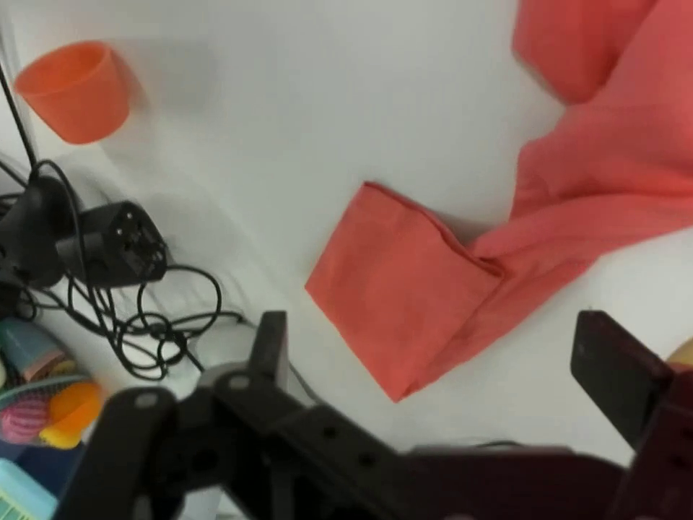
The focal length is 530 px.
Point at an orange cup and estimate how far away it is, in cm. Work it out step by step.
Pixel: (71, 87)
Edge pixels: (54, 50), (96, 140)
Size in pixels = √((96 - 54)² + (140 - 50)²) = 99 px
Real size ≈ 6.2 cm
Depth = focal length · real size / size in pixels = 530 · 6.2 / 99 = 33.2 cm
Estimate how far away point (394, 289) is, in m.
0.371
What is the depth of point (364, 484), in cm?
8.0
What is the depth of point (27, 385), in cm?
56.6
